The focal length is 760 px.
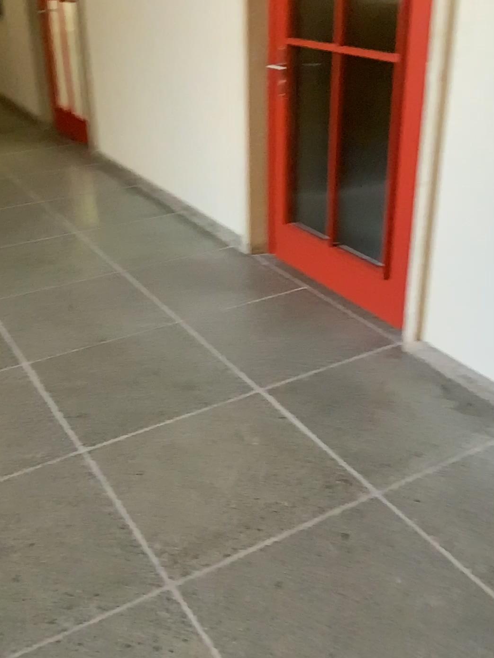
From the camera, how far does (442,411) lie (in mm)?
2698

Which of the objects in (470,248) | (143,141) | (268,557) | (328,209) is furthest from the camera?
(143,141)

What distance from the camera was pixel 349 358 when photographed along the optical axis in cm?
303

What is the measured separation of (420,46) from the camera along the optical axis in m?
2.62

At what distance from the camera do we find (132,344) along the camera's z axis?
316cm

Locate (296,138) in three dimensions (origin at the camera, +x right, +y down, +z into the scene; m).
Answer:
(0.23, -0.89, 3.52)

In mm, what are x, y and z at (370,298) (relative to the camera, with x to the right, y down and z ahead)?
(542, -134, 3307)

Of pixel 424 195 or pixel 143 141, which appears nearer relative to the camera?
pixel 424 195

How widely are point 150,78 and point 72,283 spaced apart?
1590 mm

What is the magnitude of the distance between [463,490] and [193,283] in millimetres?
1811

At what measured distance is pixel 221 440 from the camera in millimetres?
2563

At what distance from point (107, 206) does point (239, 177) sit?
1235mm

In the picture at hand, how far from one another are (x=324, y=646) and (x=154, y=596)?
45 centimetres

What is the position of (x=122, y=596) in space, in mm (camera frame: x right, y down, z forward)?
(-319, 684, 1973)

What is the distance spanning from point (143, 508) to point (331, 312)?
146 cm

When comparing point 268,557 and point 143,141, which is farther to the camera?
point 143,141

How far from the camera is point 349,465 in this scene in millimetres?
2433

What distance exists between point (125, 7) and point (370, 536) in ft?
12.4

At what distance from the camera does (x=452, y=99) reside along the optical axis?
8.38 ft

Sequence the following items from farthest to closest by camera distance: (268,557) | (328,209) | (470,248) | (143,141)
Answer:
(143,141) > (328,209) > (470,248) > (268,557)

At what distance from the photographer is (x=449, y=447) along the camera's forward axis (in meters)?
2.51

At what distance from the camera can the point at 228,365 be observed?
299 centimetres

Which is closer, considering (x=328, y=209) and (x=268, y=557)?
(x=268, y=557)
